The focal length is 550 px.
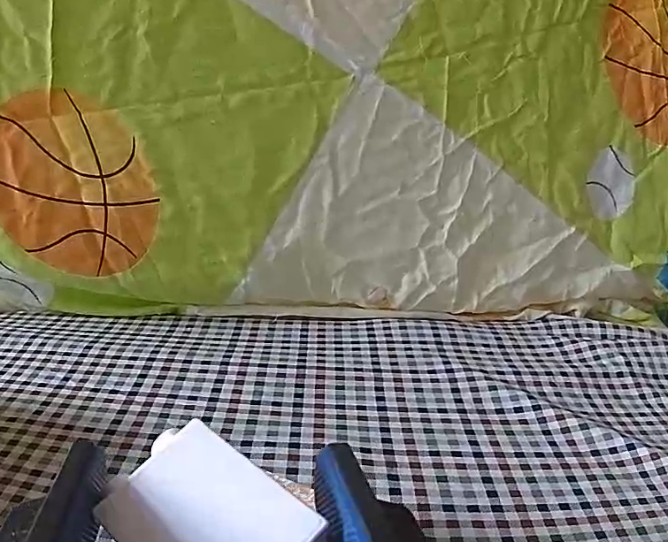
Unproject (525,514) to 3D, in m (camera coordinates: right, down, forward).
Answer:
(0.104, 0.119, 0.247)

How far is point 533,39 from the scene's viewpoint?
0.421 meters

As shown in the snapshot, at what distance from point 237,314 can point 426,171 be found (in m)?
0.199

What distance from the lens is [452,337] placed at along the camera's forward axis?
44.2 cm

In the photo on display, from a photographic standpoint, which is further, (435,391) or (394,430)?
(435,391)

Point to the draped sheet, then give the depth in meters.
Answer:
(202, 17), 0.374 meters

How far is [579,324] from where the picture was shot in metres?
0.461

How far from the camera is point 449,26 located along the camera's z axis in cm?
40.8

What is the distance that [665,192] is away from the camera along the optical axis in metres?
0.466

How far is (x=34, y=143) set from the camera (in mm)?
374

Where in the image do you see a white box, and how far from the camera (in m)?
[219, 521], 0.091 m

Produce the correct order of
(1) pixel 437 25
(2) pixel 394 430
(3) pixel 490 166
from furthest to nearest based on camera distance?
(3) pixel 490 166
(1) pixel 437 25
(2) pixel 394 430

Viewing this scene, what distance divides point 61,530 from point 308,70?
382 millimetres

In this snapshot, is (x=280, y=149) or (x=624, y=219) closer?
(x=280, y=149)

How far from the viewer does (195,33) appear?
1.237 feet

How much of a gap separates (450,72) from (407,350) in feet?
0.738

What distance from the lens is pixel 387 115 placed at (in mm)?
419

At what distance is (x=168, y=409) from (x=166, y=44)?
26.8cm

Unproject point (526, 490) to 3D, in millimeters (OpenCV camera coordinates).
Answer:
(110, 113, 265)
